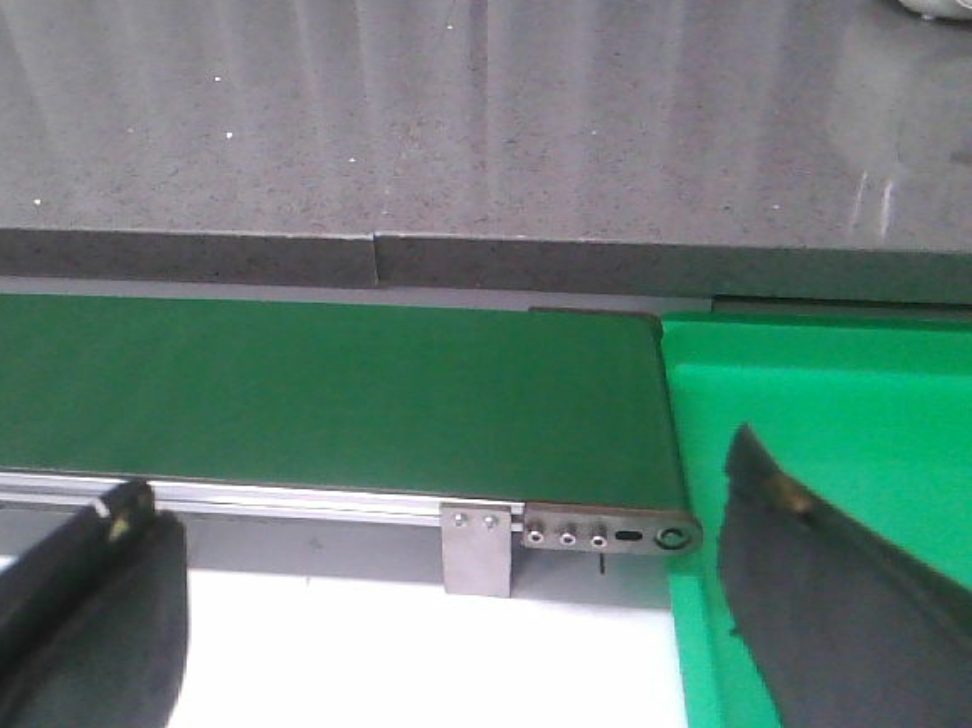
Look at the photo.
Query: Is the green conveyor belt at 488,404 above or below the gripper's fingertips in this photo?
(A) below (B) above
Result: (B)
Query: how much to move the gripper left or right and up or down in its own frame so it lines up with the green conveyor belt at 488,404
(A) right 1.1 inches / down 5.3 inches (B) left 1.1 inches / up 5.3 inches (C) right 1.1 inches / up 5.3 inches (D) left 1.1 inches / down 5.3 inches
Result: (A)
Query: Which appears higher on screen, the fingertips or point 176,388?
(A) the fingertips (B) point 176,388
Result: (B)
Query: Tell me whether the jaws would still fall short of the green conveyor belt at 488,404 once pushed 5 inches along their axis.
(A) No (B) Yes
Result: (B)
